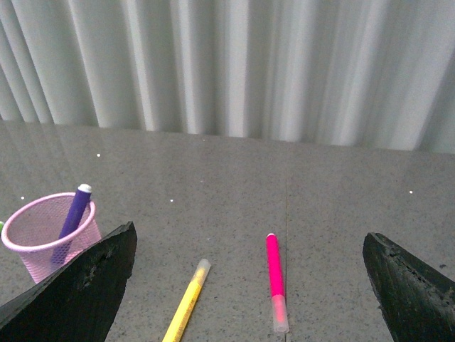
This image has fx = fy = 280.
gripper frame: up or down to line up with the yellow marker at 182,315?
It's down in the gripper's frame.
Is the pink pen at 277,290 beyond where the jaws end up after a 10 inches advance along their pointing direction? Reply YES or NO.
NO.
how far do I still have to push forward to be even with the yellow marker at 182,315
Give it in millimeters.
Something like 106 millimeters.
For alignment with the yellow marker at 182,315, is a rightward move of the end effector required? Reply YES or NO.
NO.
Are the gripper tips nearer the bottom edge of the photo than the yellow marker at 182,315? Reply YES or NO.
NO.
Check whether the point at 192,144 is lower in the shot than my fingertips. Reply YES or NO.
NO.
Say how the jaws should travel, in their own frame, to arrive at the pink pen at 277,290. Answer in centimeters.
Shift 5 centimeters to the right, 21 centimeters down and 14 centimeters forward.
